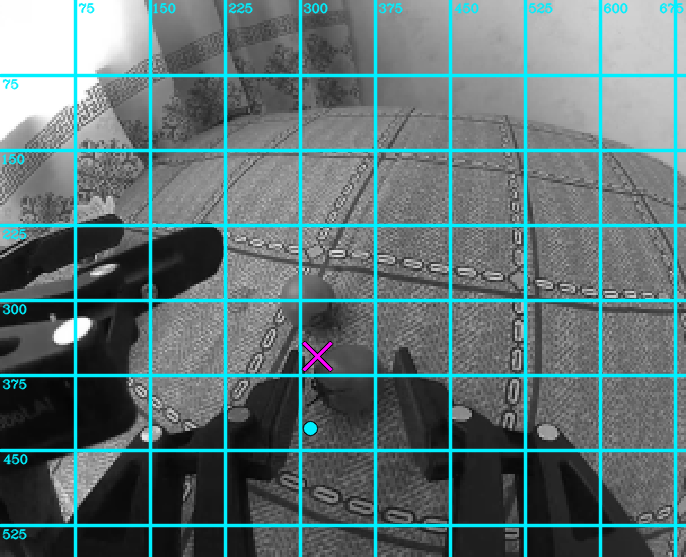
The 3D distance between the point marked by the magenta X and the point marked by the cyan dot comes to four centimetres.
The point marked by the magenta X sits fifteen centimetres from the camera.
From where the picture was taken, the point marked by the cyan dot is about twelve centimetres away.
